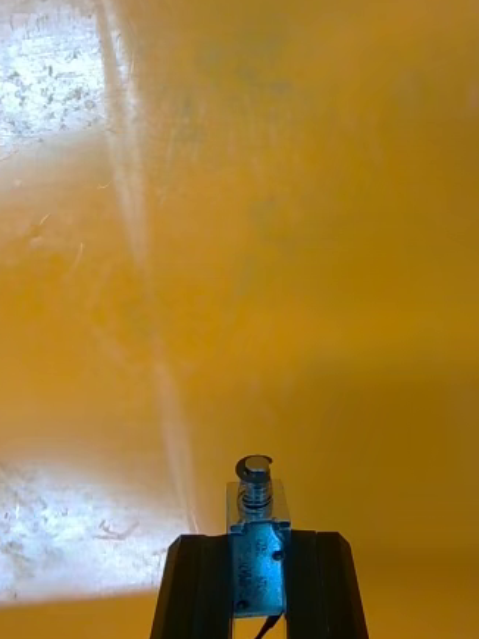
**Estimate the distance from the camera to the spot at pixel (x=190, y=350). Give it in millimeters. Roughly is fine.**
139 mm

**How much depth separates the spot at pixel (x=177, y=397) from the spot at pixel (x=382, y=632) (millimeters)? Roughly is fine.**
25 mm

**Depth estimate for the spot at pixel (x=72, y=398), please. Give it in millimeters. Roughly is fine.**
145 mm

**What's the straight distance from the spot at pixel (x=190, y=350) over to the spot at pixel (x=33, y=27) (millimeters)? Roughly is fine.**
77 mm

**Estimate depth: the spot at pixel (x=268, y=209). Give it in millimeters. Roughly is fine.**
127 mm

